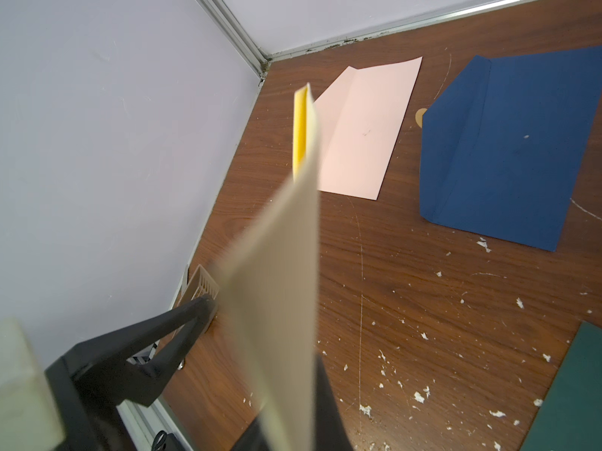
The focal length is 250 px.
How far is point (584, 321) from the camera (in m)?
0.226
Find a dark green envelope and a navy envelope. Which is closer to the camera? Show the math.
Dark green envelope: at (582, 423), depth ≈ 20.5 cm
Navy envelope: at (507, 124), depth ≈ 31.2 cm
Depths: 20.5 < 31.2
Answer: dark green envelope
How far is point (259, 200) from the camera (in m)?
0.517
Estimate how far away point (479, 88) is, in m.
0.336
